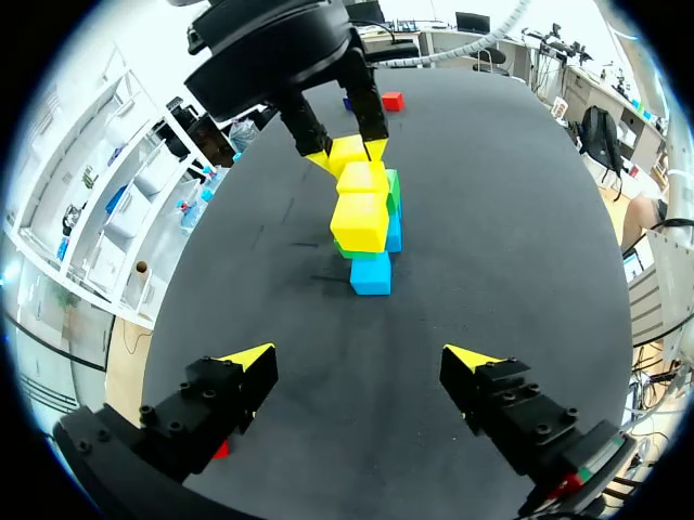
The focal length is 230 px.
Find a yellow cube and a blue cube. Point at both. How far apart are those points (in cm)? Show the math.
Yellow cube: pixel (360, 217), depth ≈ 14.1 cm
Blue cube: pixel (370, 278), depth ≈ 18.4 cm
Gap in the image plane ≈ 4.2 cm
Depth gap = 18.4 - 14.1 = 4.3 cm
Total distance = √(gap in the image plane² + depth gap²) = √(4.2² + 4.3²) = 6.0 cm
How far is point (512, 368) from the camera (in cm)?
6.3
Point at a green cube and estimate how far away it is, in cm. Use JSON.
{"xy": [396, 197], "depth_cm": 20.0}
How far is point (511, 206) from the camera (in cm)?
21.4
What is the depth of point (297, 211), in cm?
28.2
